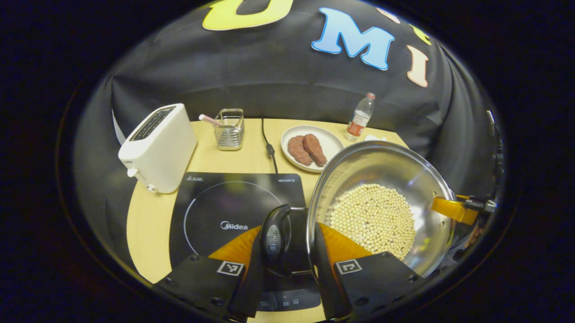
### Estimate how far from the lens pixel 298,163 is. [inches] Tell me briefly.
Pixel 298,163 is at a depth of 15.6 in.

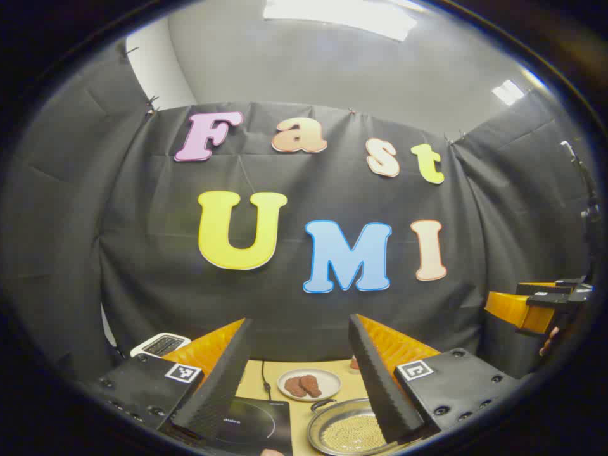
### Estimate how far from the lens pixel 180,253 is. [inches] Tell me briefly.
Pixel 180,253 is at a depth of 26.4 in.

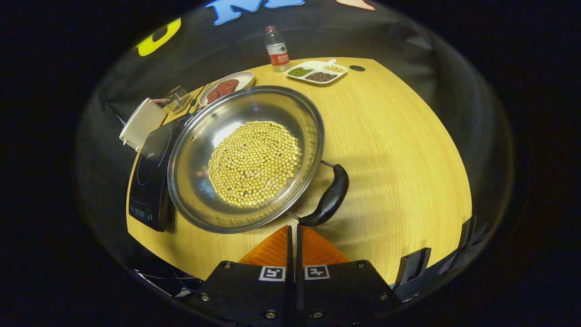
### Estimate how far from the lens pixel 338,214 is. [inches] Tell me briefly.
Pixel 338,214 is at a depth of 7.3 in.

